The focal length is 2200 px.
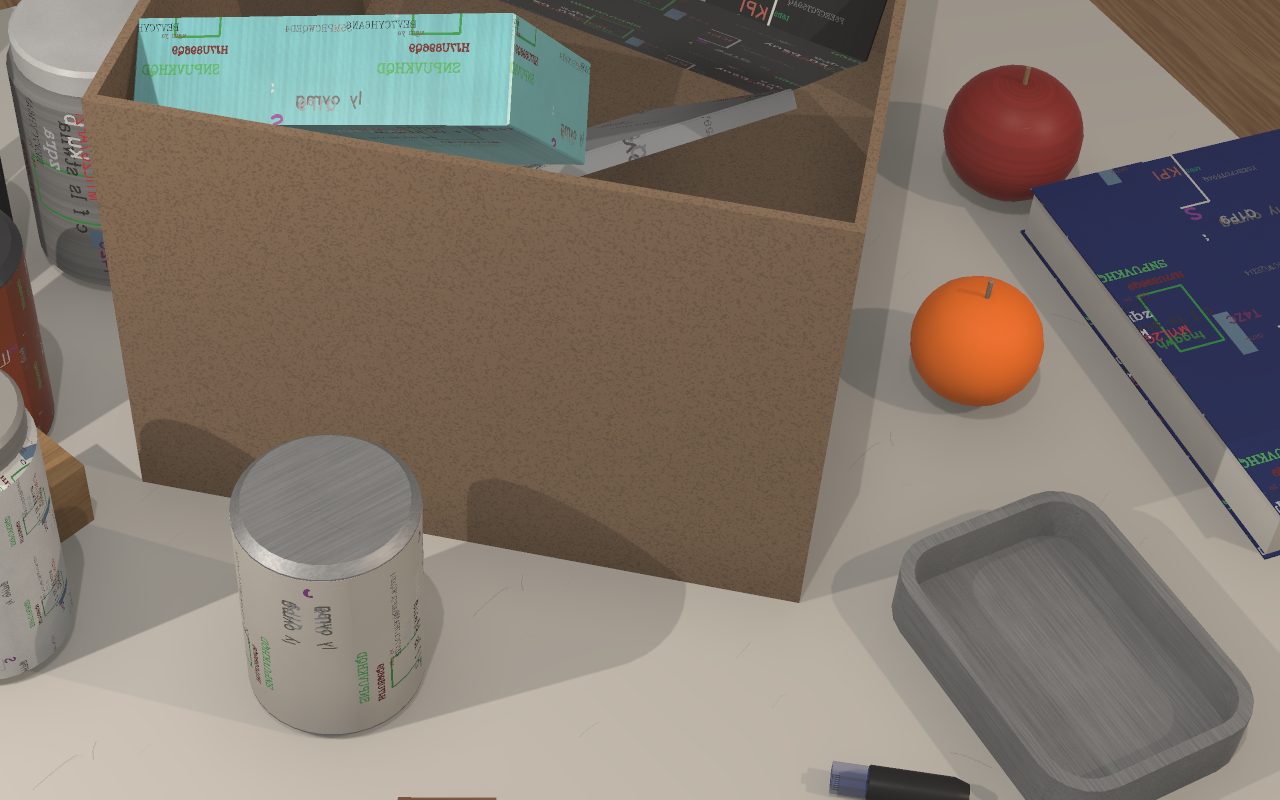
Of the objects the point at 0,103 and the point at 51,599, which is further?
the point at 0,103

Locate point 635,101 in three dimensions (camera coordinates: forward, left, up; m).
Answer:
(1.194, 0.002, 0.162)

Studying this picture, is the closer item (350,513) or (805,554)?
(350,513)

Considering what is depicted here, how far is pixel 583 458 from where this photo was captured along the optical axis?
0.927 m

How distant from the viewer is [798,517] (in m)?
0.928

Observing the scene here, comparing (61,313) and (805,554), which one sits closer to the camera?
(805,554)

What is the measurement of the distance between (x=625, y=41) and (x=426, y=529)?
10.48 inches

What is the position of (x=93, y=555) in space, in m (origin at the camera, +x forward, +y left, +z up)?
(0.964, 0.239, -0.068)

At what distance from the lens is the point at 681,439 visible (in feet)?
2.975

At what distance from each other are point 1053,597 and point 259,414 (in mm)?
357

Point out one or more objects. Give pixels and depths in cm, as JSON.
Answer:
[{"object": "plug", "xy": [894, 783], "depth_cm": 89.2}, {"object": "can", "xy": [330, 582], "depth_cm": 82.9}]

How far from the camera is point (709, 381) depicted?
879mm

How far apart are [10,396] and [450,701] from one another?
22.0cm

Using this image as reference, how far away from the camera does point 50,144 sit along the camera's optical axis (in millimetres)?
1011

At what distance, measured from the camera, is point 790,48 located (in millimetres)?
957

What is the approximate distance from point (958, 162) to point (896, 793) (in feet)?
1.238

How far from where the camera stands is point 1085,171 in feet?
3.873

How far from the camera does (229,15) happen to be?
3.230 ft
